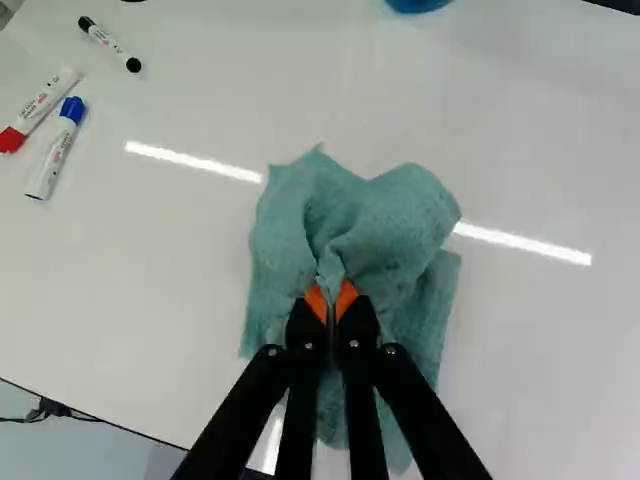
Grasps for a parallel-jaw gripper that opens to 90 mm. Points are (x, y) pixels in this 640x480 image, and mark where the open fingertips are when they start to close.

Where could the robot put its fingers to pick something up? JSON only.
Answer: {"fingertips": [[100, 56], [123, 38]]}

